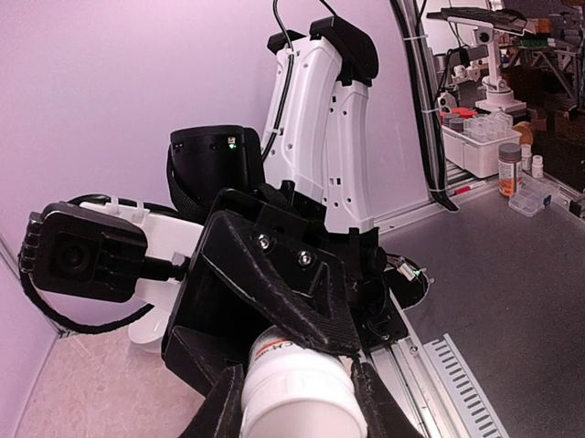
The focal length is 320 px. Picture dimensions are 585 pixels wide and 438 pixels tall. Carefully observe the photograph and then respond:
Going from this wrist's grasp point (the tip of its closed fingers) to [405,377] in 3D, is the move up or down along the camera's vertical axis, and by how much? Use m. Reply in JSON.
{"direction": "down", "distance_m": 0.150}

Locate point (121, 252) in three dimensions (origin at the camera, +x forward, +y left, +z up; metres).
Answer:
(0.120, 0.071, -0.014)

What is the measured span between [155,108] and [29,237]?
0.497m

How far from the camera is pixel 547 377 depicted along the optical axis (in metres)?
0.274

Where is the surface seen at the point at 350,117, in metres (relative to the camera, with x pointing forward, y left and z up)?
(0.373, -0.069, 0.124)

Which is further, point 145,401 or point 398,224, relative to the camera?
point 398,224

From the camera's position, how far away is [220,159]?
8.30 inches

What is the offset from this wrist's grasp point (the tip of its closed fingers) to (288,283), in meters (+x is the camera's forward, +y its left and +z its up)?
(0.038, 0.003, 0.024)

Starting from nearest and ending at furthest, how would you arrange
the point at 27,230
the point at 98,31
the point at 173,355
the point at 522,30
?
the point at 27,230 < the point at 173,355 < the point at 522,30 < the point at 98,31

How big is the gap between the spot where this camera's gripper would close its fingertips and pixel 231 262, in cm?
4.9

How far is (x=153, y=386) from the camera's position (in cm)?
45.7

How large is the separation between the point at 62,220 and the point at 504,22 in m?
0.596

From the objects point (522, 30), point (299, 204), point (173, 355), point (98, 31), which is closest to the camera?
point (173, 355)

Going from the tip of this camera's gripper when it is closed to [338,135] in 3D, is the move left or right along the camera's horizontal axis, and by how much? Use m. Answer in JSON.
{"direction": "right", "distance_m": 0.053}

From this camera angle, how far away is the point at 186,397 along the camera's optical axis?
0.427 m

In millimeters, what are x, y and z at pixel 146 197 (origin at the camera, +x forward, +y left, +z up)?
(595, 291, 44)

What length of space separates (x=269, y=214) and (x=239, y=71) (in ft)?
1.477

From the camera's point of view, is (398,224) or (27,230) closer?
(27,230)

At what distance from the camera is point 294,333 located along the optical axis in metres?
0.089

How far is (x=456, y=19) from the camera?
1.376 ft

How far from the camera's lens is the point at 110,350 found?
56.0cm

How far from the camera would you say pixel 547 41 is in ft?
7.517

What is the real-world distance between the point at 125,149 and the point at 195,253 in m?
0.497

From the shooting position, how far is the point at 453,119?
73.4cm

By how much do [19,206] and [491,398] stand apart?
92.5 cm

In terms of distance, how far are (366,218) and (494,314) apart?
236 millimetres

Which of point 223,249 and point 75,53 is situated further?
point 75,53
